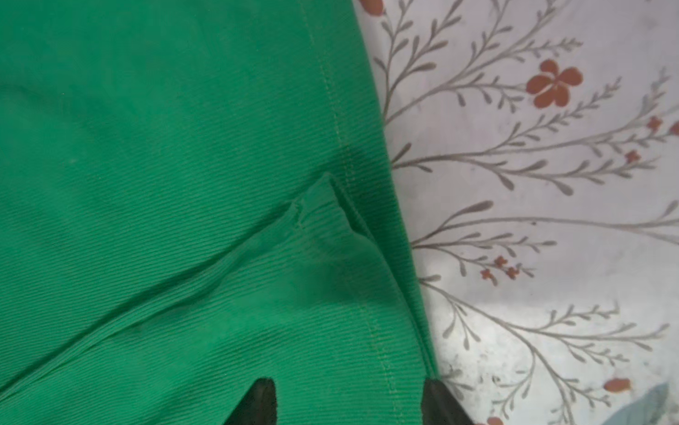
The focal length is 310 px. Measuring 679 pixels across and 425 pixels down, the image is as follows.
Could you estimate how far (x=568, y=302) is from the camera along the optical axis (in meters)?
0.108

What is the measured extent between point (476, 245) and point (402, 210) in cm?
3.0

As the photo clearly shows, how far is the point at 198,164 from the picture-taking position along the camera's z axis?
0.389 feet

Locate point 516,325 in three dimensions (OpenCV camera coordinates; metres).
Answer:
(0.067, 0.040, 0.113)

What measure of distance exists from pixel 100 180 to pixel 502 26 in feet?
0.509

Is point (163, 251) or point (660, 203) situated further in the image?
point (163, 251)

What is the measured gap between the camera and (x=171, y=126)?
4.64 inches

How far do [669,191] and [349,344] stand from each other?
0.121 metres

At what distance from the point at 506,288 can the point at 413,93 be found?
2.93 inches

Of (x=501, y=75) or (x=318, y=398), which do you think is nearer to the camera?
(x=501, y=75)

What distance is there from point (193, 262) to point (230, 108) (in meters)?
0.059

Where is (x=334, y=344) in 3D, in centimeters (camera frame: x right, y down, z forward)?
(-0.2, 5.2, 12.8)

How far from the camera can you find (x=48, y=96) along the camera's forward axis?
0.403ft

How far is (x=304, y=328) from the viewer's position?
0.129 m

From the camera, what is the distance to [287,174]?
0.388 ft

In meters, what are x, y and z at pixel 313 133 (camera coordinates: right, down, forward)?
(-0.009, -0.027, 0.116)

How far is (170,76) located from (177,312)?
8.5 centimetres

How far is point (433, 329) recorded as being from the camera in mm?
121

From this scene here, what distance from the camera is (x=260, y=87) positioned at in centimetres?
11.3

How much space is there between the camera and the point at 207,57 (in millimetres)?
112

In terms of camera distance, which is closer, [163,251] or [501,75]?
[501,75]
